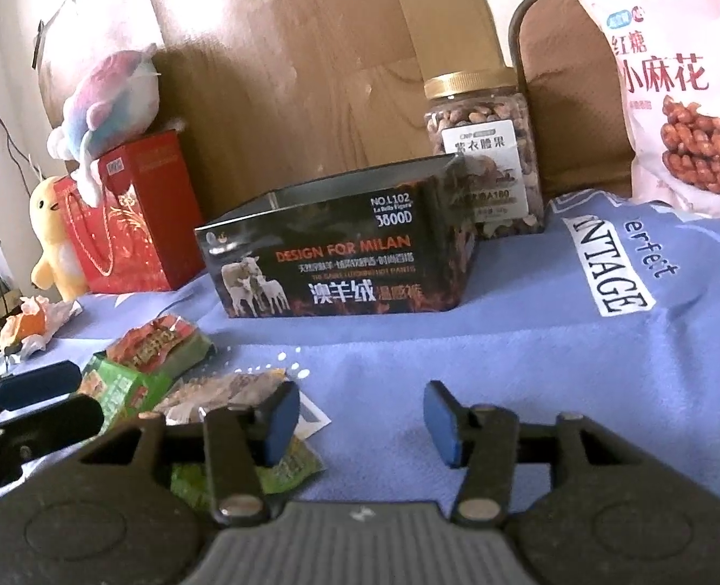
Report the depth value at pixel (579, 453).
Options: 6.7 cm | 22.6 cm | 3.7 cm | 12.3 cm
Answer:
6.7 cm
Find out if pixel (325, 173) is farther than 100 cm from the camera
Options: No | Yes
Answer:
No
Determine whether pixel (33, 333) or pixel (342, 268) is closer to the camera.
Options: pixel (33, 333) | pixel (342, 268)
Answer:
pixel (342, 268)
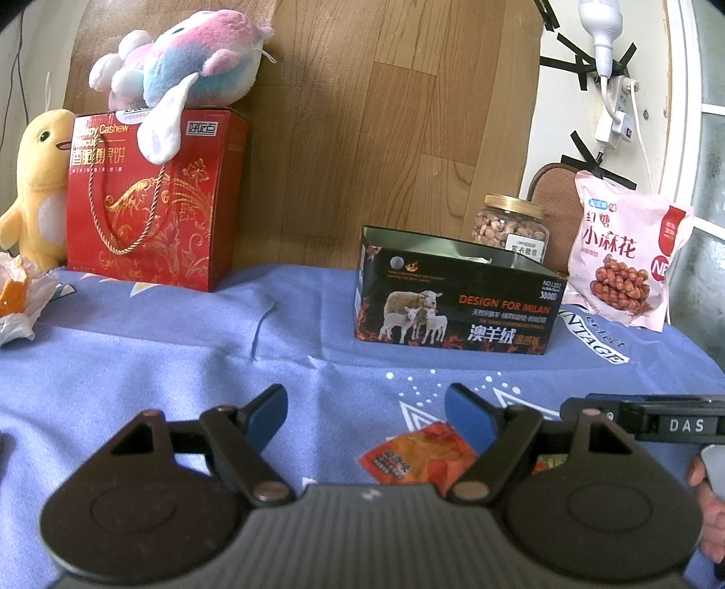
Report the depth value at pixel (385, 324).
Options: 51.8 cm | 28.9 cm
Answer:
28.9 cm
Find out if pixel (588, 110) is farther than 82 cm from the camera
Options: No | Yes
Answer:
No
Determine whether pixel (638, 237) or pixel (235, 442) is closer to the camera.
Options: pixel (235, 442) | pixel (638, 237)
Answer:
pixel (235, 442)
